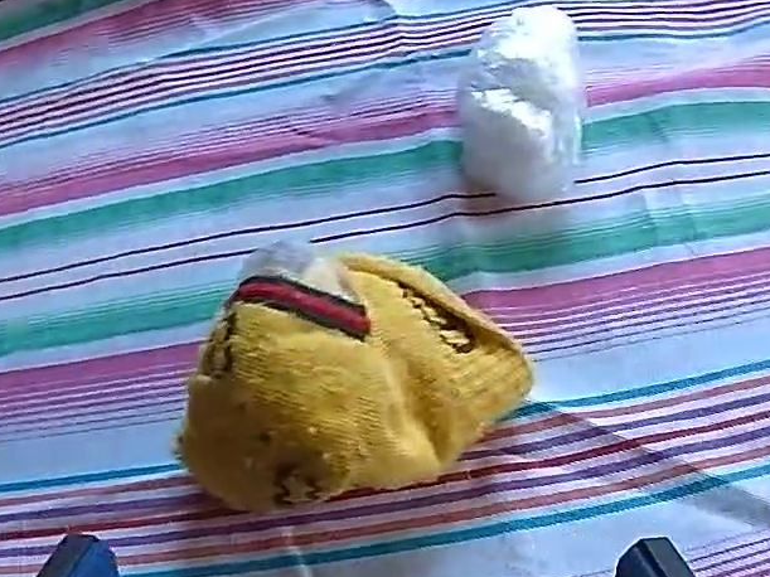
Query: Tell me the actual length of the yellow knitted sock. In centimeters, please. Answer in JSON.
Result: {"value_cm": 8.0}
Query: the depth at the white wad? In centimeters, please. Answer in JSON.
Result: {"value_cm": 22.1}
